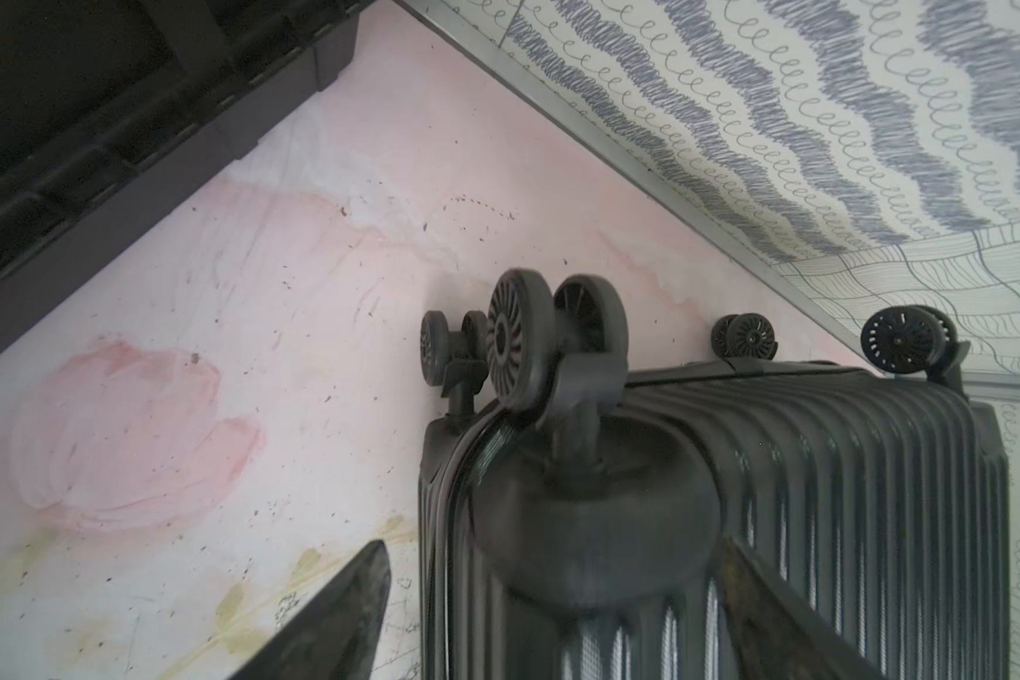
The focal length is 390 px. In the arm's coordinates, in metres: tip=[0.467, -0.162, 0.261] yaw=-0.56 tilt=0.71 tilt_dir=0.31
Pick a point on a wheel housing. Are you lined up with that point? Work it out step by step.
Wheel housing: at (584, 520)
Spot straight below the gripper: (479, 492)
Offset right in the image ≈ 0.022 m
Offset up in the image ≈ -0.001 m
Image right, in the arm's axes = (cos(yaw), sin(yaw)) = (cos(-0.56), sin(-0.56)) = (0.847, -0.531)
Image up, in the arm's axes = (-sin(yaw), cos(yaw)) = (0.531, 0.847)
Move = offset right × image right + offset up × image up = 0.022 × (0.847, -0.531) + (-0.001) × (0.531, 0.847) = (0.018, -0.013) m
New position = tip + move = (0.467, -0.162) + (0.018, -0.013) = (0.485, -0.175) m
Distance to move = √(0.018² + (-0.013)²) = 0.022 m
Lined up (within 0.02 m)? 0.022 ≥ 0.02, so no
